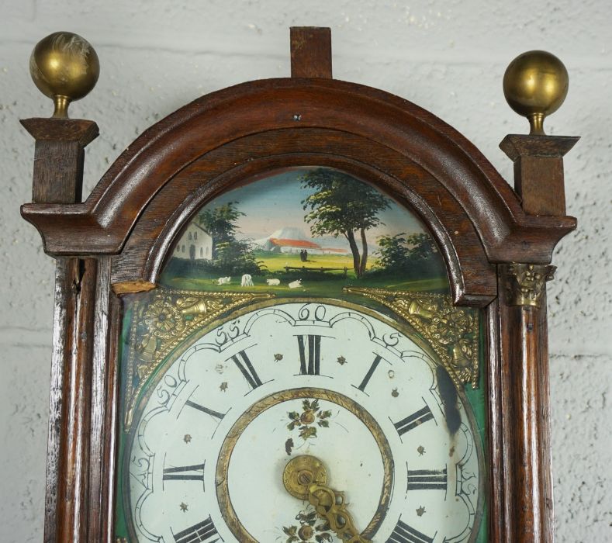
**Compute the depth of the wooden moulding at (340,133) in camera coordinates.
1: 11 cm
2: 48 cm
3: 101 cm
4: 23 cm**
3: 101 cm

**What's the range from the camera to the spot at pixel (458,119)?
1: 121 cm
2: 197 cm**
1: 121 cm

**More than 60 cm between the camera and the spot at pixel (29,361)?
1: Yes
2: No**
1: Yes

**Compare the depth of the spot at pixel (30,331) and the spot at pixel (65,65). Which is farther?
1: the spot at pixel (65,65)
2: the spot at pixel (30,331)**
2: the spot at pixel (30,331)

